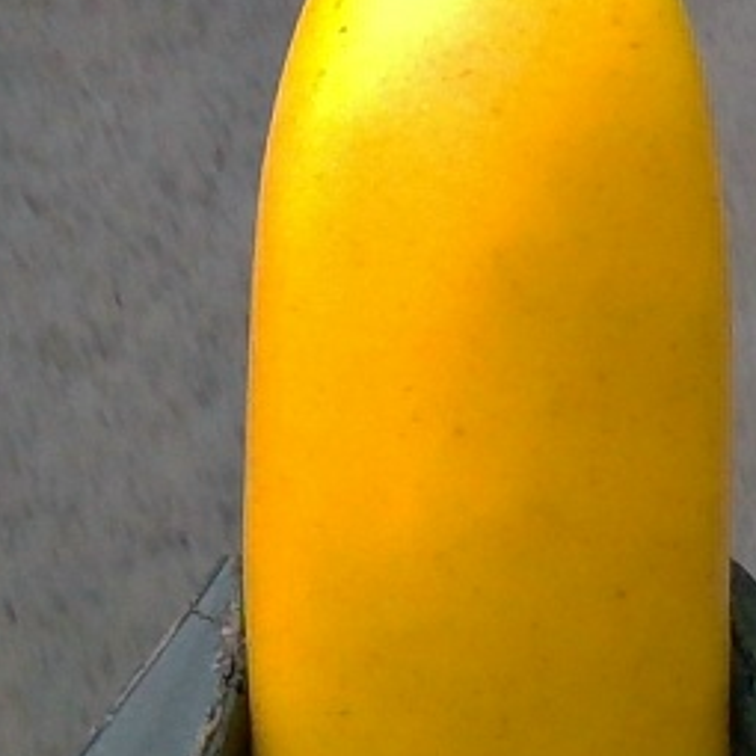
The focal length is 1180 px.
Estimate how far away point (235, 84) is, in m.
0.321
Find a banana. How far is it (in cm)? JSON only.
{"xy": [493, 496], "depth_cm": 7.3}
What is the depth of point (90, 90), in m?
0.302
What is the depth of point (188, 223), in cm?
30.2
